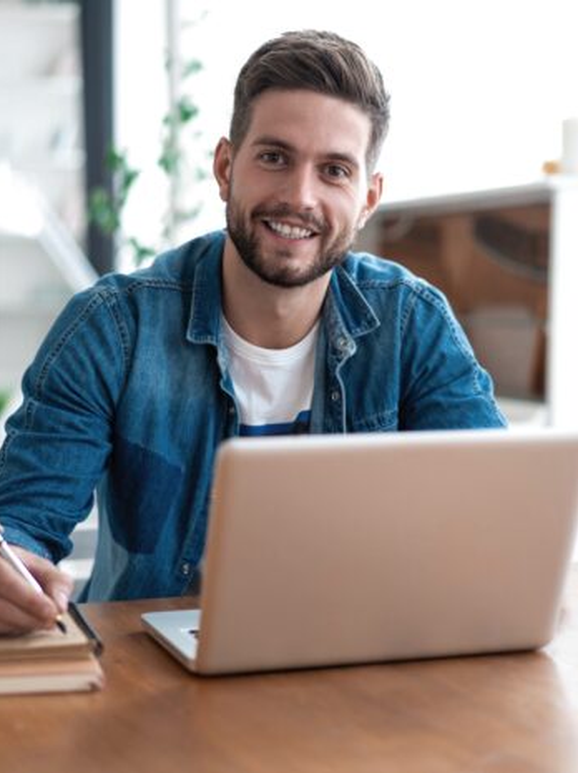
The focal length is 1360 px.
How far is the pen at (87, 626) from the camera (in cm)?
118.5
